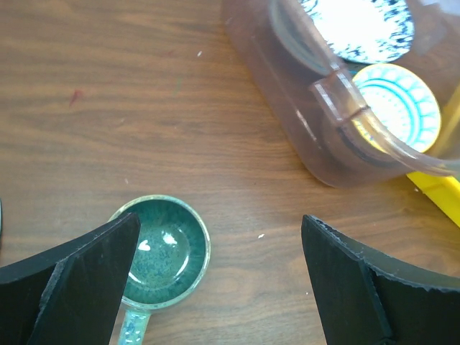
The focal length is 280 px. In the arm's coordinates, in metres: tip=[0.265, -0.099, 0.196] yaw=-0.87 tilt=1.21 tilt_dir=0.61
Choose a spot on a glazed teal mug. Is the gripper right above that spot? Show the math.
Glazed teal mug: pixel (173, 251)
Going straight down, the gripper lands at: (186, 251)
Gap right in the picture ≈ -0.013 m
Gap up in the picture ≈ 0.000 m
Picture right, in the arm's axes = (cos(yaw), sin(yaw)) = (cos(-0.87), sin(-0.87)) = (0.645, -0.764)
Picture up, in the arm's axes = (-sin(yaw), cos(yaw)) = (0.764, 0.645)
Move = gap right × picture right + gap up × picture up = -0.013 × (0.645, -0.764) + 0.000 × (0.764, 0.645) = (-0.008, 0.010) m
New position = tip + move = (0.265, -0.099) + (-0.008, 0.010) = (0.257, -0.089) m
Distance to move = √((-0.008)² + 0.010²) = 0.013 m
Lined up (within 0.02 m)? 0.013 < 0.02, so yes
